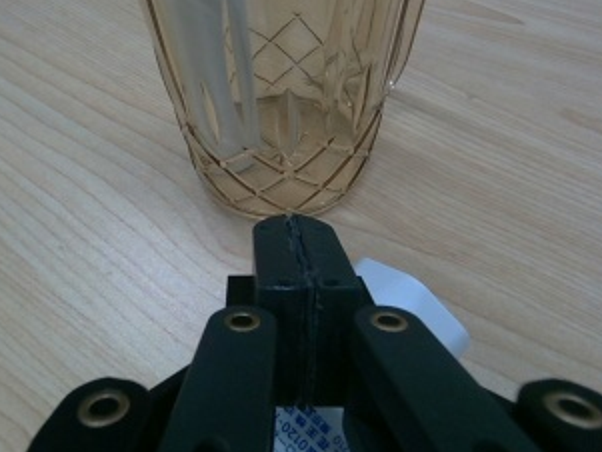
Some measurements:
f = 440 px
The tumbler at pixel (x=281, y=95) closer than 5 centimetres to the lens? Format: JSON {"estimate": false}
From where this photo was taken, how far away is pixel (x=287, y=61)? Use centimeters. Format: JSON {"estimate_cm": 11.6}
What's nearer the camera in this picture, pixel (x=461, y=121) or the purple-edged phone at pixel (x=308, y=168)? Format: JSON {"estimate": null}
